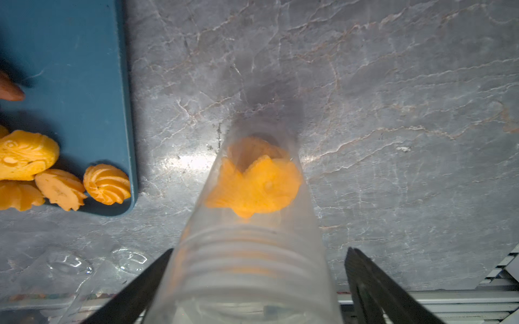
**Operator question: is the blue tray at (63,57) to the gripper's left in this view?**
yes

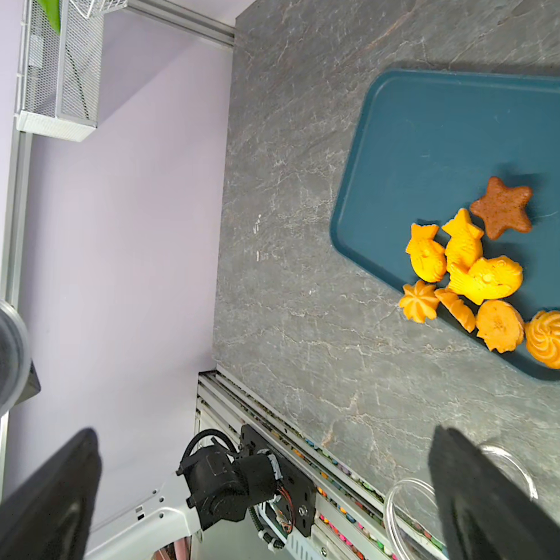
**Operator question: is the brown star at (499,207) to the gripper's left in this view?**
no

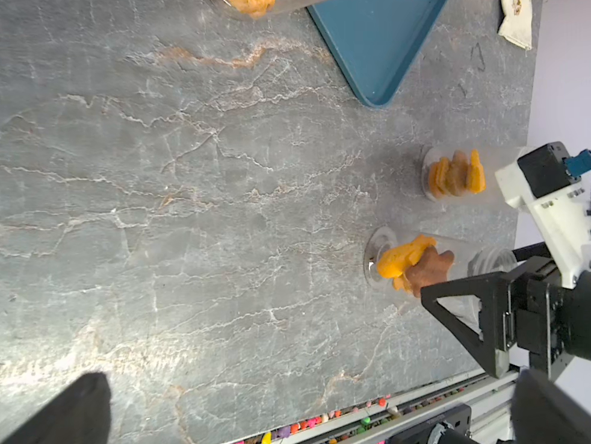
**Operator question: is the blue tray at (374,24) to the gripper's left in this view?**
no

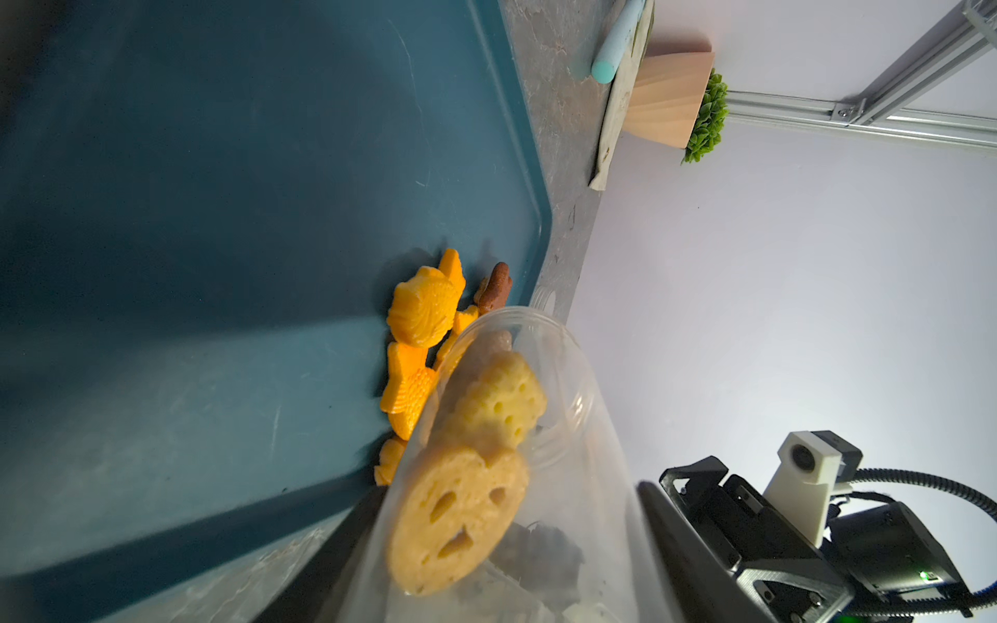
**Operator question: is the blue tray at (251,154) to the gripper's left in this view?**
yes

